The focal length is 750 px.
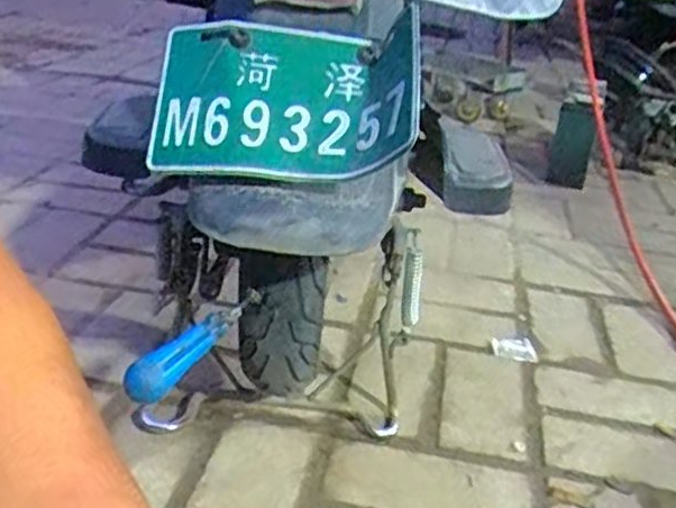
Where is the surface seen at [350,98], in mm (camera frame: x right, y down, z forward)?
(8, -97, 466)

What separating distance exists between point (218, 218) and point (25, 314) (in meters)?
0.157

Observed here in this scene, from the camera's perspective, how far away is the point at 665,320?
1.016 m

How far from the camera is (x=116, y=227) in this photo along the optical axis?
112.0 cm

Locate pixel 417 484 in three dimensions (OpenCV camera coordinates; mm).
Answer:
(71, 208, 674)

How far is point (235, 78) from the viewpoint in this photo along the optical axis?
463mm

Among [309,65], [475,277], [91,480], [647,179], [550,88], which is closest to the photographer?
[91,480]

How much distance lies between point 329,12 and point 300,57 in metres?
0.035

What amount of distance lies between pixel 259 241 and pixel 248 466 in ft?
1.035

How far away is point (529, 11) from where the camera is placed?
130.4cm

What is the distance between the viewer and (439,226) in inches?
47.98

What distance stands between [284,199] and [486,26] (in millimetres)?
1724

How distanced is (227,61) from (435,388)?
479mm

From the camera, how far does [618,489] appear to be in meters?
0.694

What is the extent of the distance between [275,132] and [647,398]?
2.009 feet

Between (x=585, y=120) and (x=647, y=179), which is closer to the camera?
(x=585, y=120)

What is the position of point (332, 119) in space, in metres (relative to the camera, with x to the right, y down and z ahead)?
(-0.003, -0.082, 0.459)

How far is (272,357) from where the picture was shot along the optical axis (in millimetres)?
569

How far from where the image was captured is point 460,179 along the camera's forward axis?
0.650m

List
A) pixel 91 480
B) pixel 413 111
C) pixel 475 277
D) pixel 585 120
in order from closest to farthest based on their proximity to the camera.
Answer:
pixel 91 480, pixel 413 111, pixel 475 277, pixel 585 120

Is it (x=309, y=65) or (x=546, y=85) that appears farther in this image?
(x=546, y=85)

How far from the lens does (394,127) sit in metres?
0.424

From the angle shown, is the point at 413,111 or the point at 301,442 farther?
the point at 301,442
